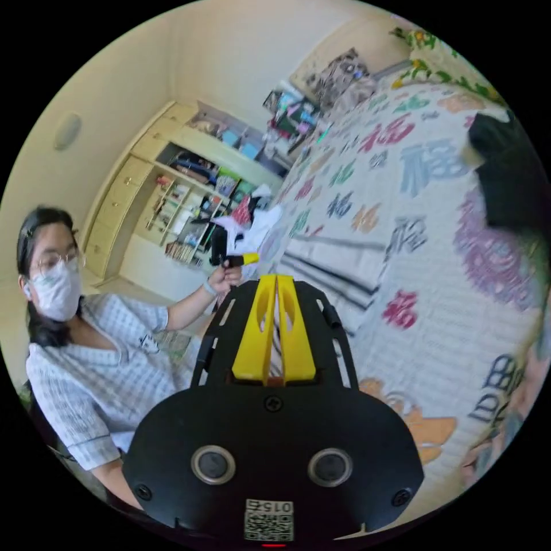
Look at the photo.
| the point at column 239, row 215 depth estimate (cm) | 133.3 |
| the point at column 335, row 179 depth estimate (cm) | 40.9 |
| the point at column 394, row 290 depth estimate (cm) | 17.2 |
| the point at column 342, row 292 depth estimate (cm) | 24.6 |
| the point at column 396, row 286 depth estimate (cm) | 17.1 |
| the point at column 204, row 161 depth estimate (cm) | 198.7 |
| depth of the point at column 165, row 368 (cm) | 38.2 |
